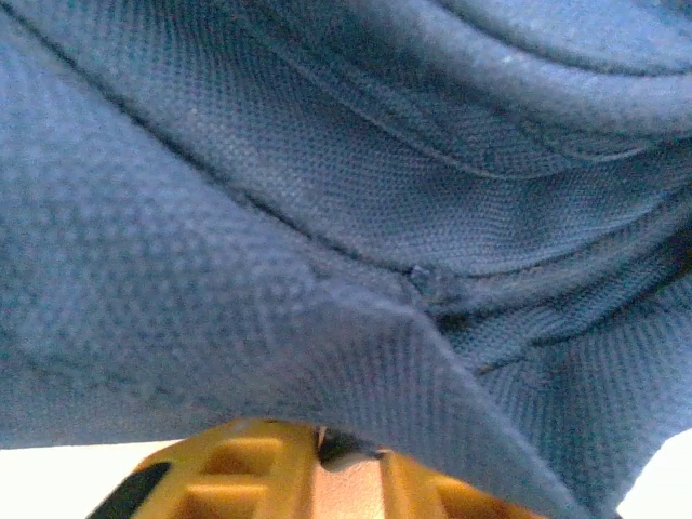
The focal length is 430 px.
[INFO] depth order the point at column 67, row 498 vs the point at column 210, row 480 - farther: point at column 67, row 498
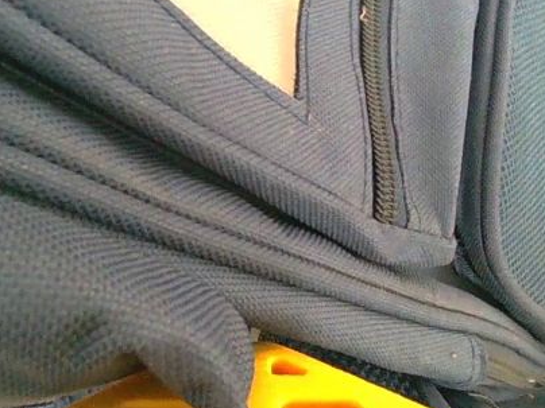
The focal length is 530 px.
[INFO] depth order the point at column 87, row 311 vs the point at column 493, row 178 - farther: point at column 493, row 178
